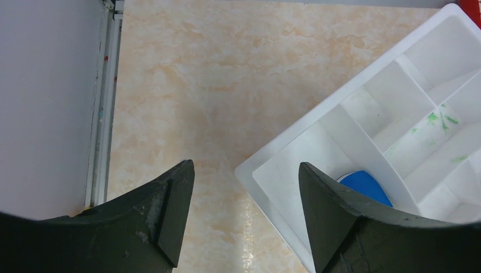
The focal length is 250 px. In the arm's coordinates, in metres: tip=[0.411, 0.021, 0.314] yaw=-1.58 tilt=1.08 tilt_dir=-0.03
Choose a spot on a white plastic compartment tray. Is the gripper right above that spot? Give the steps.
White plastic compartment tray: at (395, 127)
Going straight down, the gripper lands at: (242, 171)
Error right in the image ≈ 0.142 m
Error up in the image ≈ 0.043 m
Image right, in the arm's axes = (cos(yaw), sin(yaw)) = (cos(-1.58), sin(-1.58)) = (-0.009, -1.000)
Image up, in the arm's axes = (-sin(yaw), cos(yaw)) = (1.000, -0.009)
Move = error right * image right + error up * image up = 0.142 * (-0.009, -1.000) + 0.043 * (1.000, -0.009) = (0.042, -0.142) m
Goal = tip + move = (0.411, 0.021) + (0.042, -0.142) = (0.453, -0.121) m
Distance to move = sqrt(0.042^2 + (-0.142)^2) = 0.148 m
Lined up (within 0.02 m)? 0.148 >= 0.02, so no
